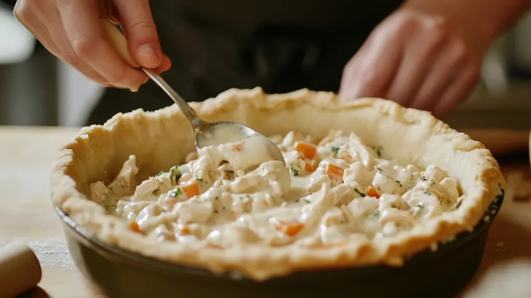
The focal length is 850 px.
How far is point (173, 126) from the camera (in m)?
0.509
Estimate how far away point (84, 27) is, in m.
0.436
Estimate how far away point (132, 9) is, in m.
0.453
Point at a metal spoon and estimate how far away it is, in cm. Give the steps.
Position in the image: (197, 123)
Edge pixels: (101, 22), (284, 163)
Size in the image = √((284 - 101)² + (163 - 22)²) = 231 px
Physical size ≈ 13.2 cm
Depth = focal length · physical size / size in the image = 850 · 13.2 / 231 = 48.6 cm
